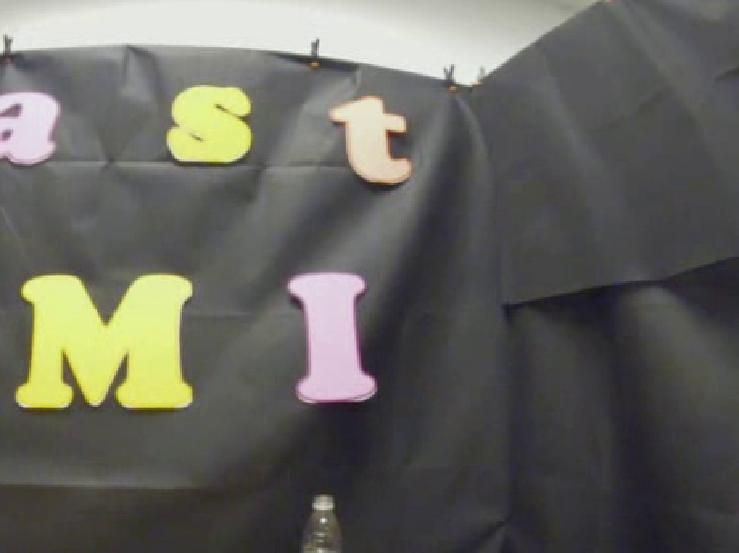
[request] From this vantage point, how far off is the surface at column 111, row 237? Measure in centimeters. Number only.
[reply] 97.1
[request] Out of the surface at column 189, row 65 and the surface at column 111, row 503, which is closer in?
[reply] surface at column 111, row 503
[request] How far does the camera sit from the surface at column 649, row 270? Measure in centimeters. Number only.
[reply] 86.2
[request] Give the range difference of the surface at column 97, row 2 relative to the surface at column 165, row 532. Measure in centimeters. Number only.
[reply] 32.6
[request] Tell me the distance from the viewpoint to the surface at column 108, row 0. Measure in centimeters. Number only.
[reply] 115.3
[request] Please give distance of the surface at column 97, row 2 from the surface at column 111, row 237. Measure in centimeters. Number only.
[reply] 87.7
